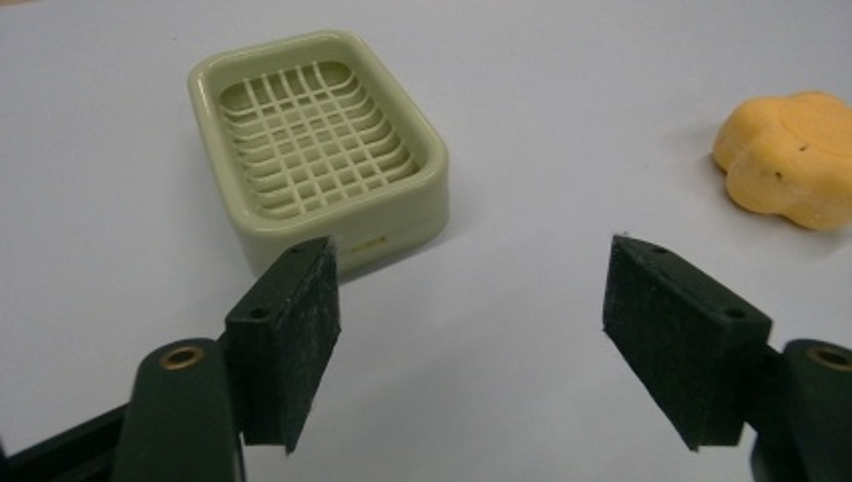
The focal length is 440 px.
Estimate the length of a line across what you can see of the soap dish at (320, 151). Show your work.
True span ≈ 8.3 cm
Opposite edges: (220, 185), (424, 117)
Span in pixels = √((424 - 220)² + (185 - 117)²) = 215 px
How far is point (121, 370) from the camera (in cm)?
14.6
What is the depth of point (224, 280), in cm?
16.9
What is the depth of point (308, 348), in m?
0.081
